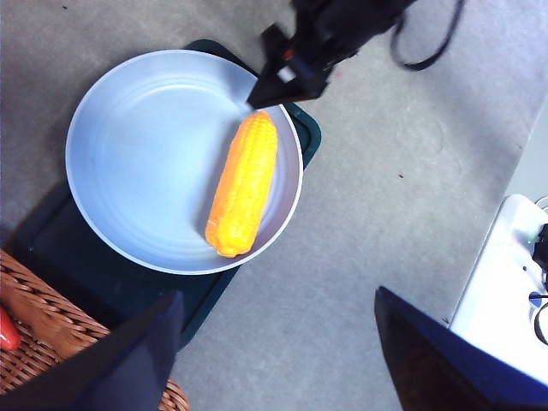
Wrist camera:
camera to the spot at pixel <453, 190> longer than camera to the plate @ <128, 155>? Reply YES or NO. YES.
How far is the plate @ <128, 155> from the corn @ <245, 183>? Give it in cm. Best guess: 11.0 centimetres.
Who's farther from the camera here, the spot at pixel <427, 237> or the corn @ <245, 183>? The spot at pixel <427, 237> sits farther back.
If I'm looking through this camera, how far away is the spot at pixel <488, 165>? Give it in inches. Close to 18.8 inches.
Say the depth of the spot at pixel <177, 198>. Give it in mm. Maybe 356 millimetres.
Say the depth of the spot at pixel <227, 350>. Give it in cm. It's about 35.0 centimetres away.
